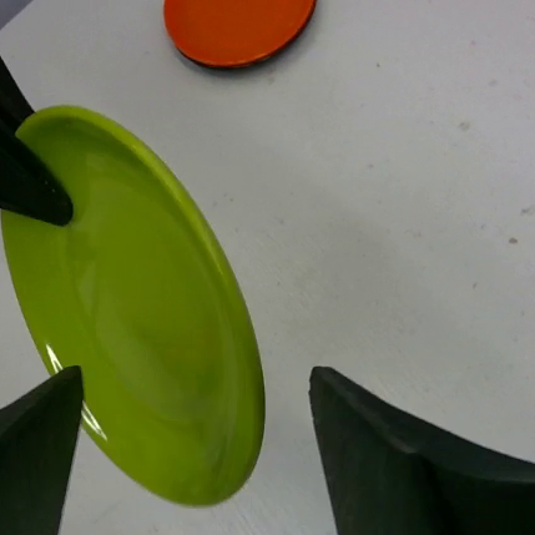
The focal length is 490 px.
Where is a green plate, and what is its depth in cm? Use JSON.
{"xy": [127, 289], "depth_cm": 20.8}
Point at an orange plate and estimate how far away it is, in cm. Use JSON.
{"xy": [225, 34], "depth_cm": 48.3}
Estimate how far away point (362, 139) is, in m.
0.433
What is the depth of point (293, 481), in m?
0.382
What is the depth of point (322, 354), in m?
0.399
